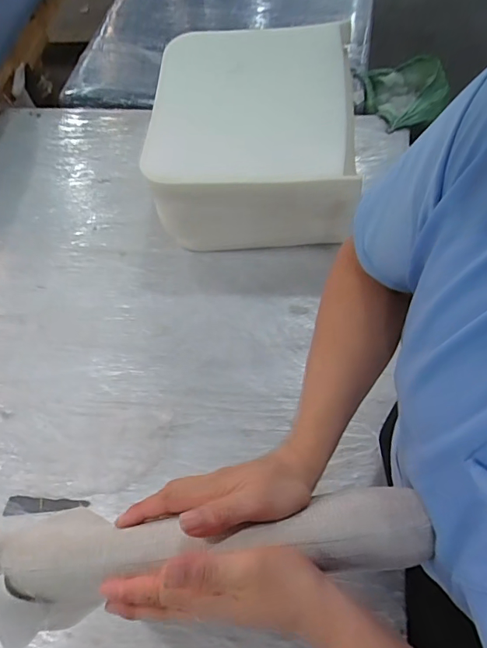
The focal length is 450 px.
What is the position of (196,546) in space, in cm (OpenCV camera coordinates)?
(-3.8, 18.1, 36.5)

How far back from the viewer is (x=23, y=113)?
137.6 cm

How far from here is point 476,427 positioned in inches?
10.56

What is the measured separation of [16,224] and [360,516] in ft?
3.673

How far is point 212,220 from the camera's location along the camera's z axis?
0.901 m

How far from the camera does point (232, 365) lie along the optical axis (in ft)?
3.019

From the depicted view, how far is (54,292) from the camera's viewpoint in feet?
3.415

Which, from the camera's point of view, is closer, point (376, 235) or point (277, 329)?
point (376, 235)

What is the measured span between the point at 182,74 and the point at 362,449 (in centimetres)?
86.1

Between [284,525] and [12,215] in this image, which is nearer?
[284,525]

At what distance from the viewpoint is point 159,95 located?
996mm

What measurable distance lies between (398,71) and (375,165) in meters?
0.337

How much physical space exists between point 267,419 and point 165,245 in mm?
485

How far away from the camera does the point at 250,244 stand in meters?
1.001

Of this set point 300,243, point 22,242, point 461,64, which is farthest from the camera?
point 461,64

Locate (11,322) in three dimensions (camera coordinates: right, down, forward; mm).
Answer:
(-524, -4, 1017)

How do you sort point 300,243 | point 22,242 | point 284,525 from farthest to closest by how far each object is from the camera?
point 22,242, point 300,243, point 284,525

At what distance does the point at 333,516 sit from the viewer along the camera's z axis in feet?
1.221

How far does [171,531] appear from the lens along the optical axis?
381mm

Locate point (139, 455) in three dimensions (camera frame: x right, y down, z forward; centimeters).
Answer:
(-19.5, 24.7, 84.3)

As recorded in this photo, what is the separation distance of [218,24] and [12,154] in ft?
2.550

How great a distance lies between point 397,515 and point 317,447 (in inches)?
3.34
